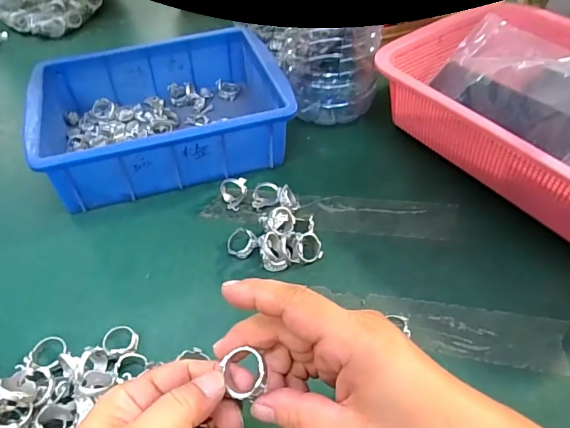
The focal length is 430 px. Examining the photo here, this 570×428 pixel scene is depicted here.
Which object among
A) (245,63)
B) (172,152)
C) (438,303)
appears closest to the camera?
(438,303)

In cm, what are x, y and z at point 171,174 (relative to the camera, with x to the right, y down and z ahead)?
(-10.9, -3.8, 40.6)

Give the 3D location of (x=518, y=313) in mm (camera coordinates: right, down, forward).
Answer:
(176, 75, 342)

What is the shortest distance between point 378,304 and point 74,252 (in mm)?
265

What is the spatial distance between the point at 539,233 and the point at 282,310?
290 mm

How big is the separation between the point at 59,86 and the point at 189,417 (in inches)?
15.91

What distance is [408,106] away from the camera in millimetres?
440

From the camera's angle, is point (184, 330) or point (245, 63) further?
point (245, 63)

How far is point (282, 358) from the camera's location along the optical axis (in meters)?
0.235

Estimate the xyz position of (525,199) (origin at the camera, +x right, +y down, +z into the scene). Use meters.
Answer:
(0.206, -0.012, 0.389)

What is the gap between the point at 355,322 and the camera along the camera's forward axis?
196mm

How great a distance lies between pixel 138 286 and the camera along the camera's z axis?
35.3 cm

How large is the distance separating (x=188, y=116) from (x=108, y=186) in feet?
0.470

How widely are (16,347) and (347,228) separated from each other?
28.5cm

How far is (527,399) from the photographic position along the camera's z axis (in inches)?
11.78

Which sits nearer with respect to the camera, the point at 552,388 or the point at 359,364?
the point at 359,364

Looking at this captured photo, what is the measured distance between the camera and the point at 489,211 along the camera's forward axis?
16.19 inches

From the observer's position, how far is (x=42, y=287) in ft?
1.135

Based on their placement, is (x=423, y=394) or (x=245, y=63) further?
(x=245, y=63)

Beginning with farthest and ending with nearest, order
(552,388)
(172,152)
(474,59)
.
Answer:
(474,59) > (172,152) > (552,388)

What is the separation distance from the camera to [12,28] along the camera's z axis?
0.626 metres

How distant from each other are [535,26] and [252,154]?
34.3 centimetres

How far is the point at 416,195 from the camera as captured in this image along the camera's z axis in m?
0.429
